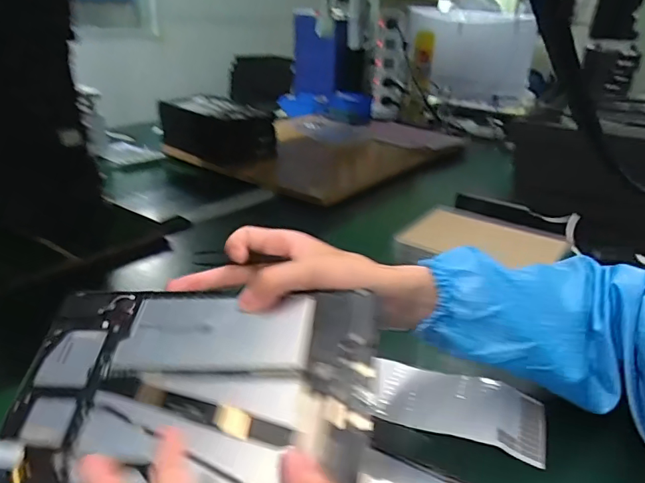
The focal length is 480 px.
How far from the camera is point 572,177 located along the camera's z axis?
717 millimetres

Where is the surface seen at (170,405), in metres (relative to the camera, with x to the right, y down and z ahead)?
(-0.096, 0.105, 0.310)

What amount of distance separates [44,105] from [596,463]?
79.8 cm

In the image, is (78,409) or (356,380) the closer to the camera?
(356,380)

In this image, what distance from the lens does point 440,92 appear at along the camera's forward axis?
1647 mm

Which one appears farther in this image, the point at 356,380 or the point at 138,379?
the point at 138,379

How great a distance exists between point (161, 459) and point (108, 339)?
0.102 m

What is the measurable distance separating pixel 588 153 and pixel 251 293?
0.588 m

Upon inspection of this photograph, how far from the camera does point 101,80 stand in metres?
2.191

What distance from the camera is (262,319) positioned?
33.6 centimetres

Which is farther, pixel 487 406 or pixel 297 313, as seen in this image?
pixel 487 406

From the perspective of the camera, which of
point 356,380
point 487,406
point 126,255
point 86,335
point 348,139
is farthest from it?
point 348,139

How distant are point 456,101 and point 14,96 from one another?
1.361 m

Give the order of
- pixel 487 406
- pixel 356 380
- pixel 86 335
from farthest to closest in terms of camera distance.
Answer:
pixel 487 406 > pixel 86 335 > pixel 356 380

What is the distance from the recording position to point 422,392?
0.467 metres

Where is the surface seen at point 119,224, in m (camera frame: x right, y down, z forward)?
(-0.332, -0.026, 0.813)

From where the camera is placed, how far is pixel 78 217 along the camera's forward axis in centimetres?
79.7

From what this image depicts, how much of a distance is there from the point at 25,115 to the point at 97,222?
0.185 meters

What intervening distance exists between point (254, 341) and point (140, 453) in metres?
0.094

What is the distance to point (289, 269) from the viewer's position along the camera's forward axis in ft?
1.105

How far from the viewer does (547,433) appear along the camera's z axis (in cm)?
42.4

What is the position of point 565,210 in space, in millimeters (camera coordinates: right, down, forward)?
(382, -48, 745)

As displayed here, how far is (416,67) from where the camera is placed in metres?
1.592
